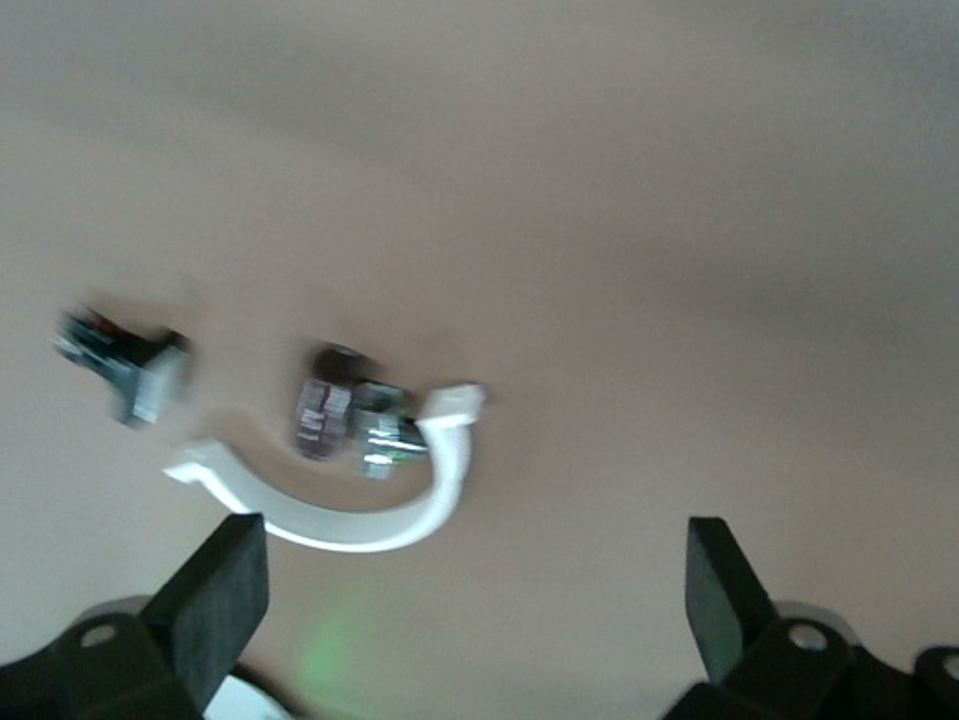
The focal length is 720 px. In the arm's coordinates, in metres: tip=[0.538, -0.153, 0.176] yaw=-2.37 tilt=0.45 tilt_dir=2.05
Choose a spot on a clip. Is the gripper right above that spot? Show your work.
Clip: pixel (129, 363)
Going straight down, the gripper lands at: (552, 221)
Error right in the image ≈ -0.221 m
Error up in the image ≈ -0.081 m
Image right, in the arm's axes = (cos(yaw), sin(yaw)) = (cos(-2.37), sin(-2.37)) = (-0.717, -0.697)
Image up, in the arm's axes = (-sin(yaw), cos(yaw)) = (0.697, -0.717)
Move = error right × image right + error up × image up = -0.221 × (-0.717, -0.697) + (-0.081) × (0.697, -0.717) = (0.102, 0.212) m
New position = tip + move = (0.538, -0.153) + (0.102, 0.212) = (0.640, 0.059) m
Distance to move = √(0.102² + 0.212²) = 0.235 m
Lined up (within 0.02 m)? 0.235 ≥ 0.02, so no
